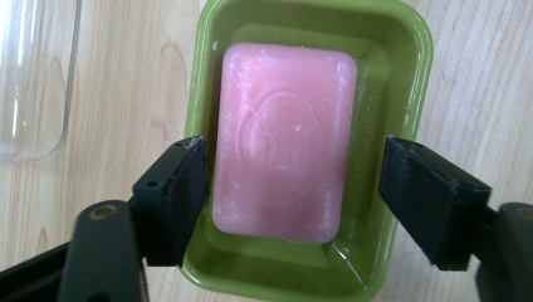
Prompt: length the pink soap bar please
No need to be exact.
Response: about 3 inches

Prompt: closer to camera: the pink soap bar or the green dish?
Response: the pink soap bar

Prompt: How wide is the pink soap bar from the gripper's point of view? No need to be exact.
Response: about 2 inches

